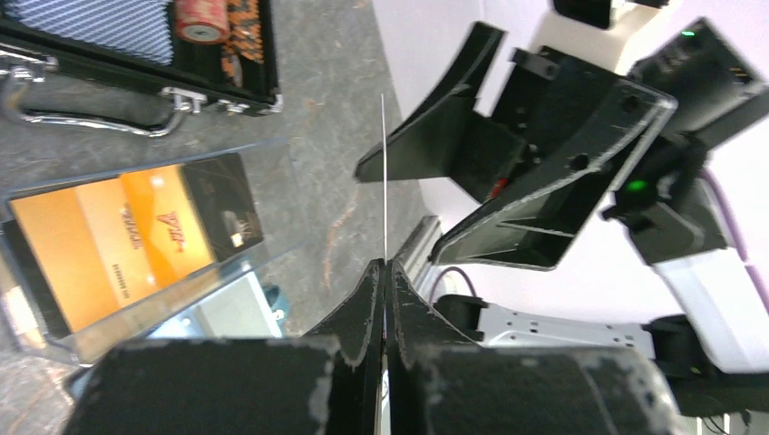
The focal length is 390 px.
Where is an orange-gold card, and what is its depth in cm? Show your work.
Pixel: (169, 226)
Opposite edges: (149, 170), (186, 275)
Apparent span = √((186 - 149)² + (275 - 170)²) = 111 px
True span ≈ 8.6 cm
Depth = focal length × true span / apparent span = 390 × 8.6 / 111 = 30.2 cm
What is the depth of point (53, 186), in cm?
24.1
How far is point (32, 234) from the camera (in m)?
0.230
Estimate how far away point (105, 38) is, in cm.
24.9
